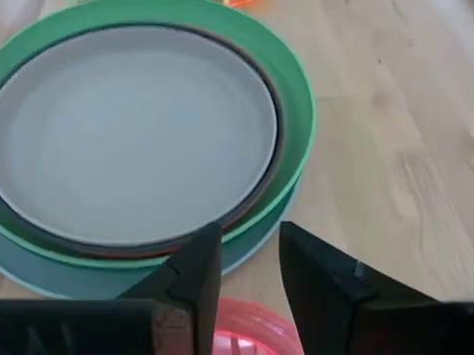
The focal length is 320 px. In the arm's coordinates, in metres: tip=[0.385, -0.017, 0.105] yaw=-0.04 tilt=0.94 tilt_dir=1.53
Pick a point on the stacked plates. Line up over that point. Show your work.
Stacked plates: pixel (132, 148)
Where the gripper would land: (232, 303)
Offset right in the picture ≈ -0.069 m
Offset up in the picture ≈ 0.093 m
Picture right, in the arm's axes = (cos(yaw), sin(yaw)) = (cos(-0.04), sin(-0.04)) = (0.999, -0.040)
Picture up, in the arm's axes = (-sin(yaw), cos(yaw)) = (0.040, 0.999)
Move = offset right × picture right + offset up × picture up = -0.069 × (0.999, -0.040) + 0.093 × (0.040, 0.999) = (-0.065, 0.096) m
New position = tip + move = (0.385, -0.017) + (-0.065, 0.096) = (0.320, 0.079) m
Distance to move = √((-0.065)² + 0.096²) = 0.116 m
Already lined up (within 0.02 m)? 0.116 ≥ 0.02, so no
